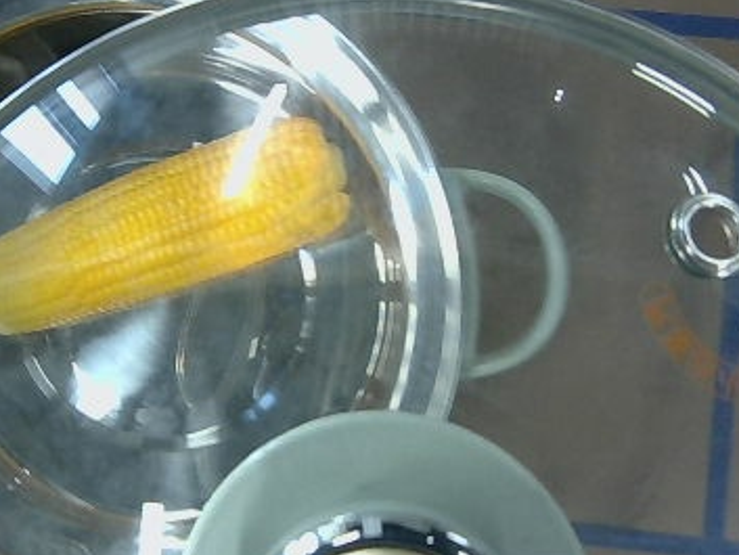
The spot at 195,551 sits 156 millimeters from the camera.
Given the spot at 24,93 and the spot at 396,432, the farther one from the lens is the spot at 24,93.
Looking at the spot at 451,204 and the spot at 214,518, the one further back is the spot at 451,204.
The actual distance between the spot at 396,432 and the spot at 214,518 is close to 34 millimeters.
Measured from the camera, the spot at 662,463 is 457 millimeters away.
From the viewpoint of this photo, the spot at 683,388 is 450 millimeters away.
